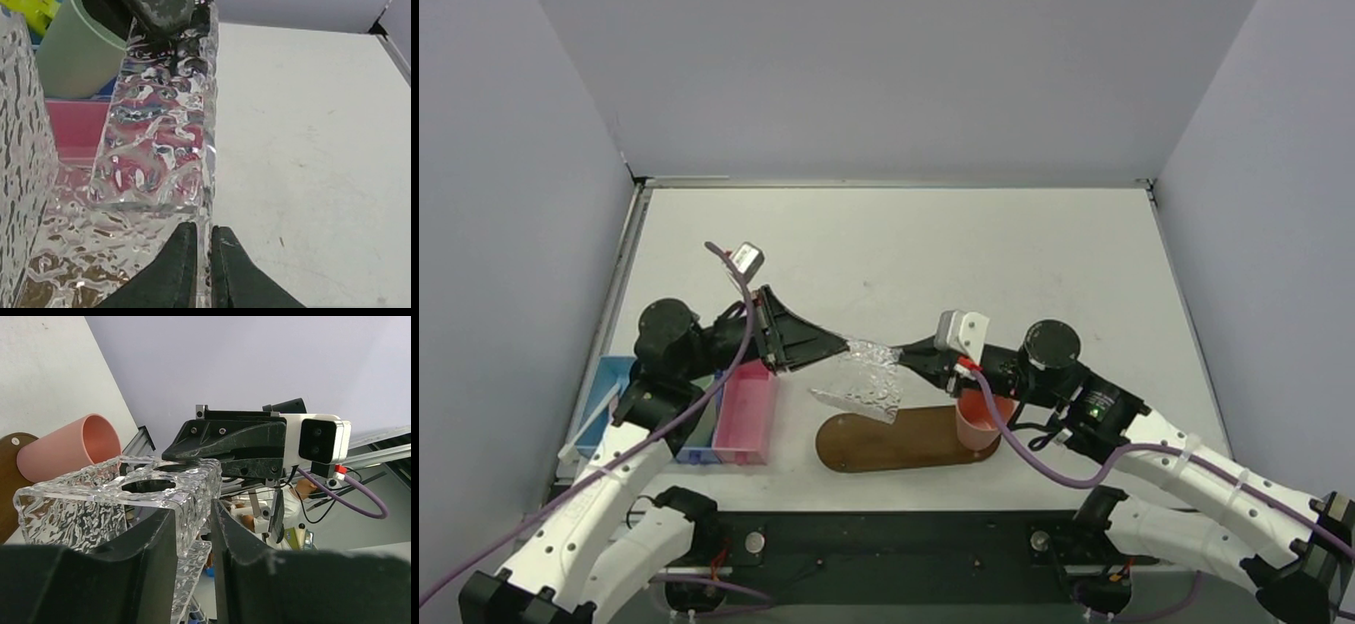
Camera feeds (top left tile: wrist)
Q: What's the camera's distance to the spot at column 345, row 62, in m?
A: about 0.785 m
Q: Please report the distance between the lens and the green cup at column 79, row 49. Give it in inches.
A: about 16.7 in
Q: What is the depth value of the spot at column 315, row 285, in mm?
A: about 492 mm
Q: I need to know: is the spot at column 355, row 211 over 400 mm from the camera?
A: yes
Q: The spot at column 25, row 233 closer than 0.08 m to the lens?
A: no
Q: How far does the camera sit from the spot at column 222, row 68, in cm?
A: about 68.1 cm
